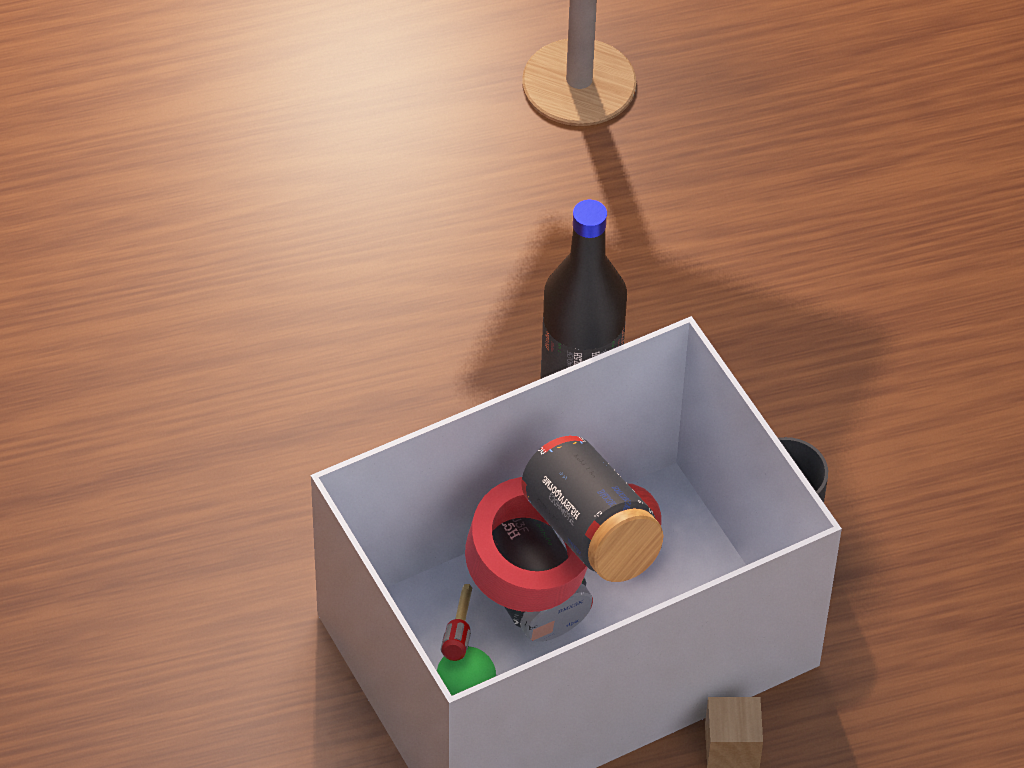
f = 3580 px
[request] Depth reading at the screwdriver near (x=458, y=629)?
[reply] Roughly 3.18 m
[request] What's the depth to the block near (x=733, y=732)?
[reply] Roughly 3.16 m
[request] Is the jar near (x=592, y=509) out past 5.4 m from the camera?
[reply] No
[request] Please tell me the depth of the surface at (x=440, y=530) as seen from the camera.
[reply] Roughly 3.27 m
